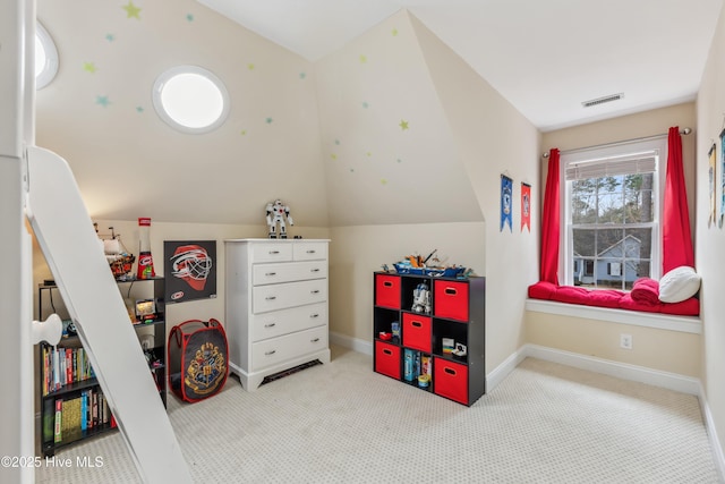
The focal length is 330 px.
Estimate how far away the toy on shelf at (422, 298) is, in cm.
274.2
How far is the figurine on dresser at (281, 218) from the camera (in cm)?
309.4
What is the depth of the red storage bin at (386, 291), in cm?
291.0
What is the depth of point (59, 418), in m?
1.889
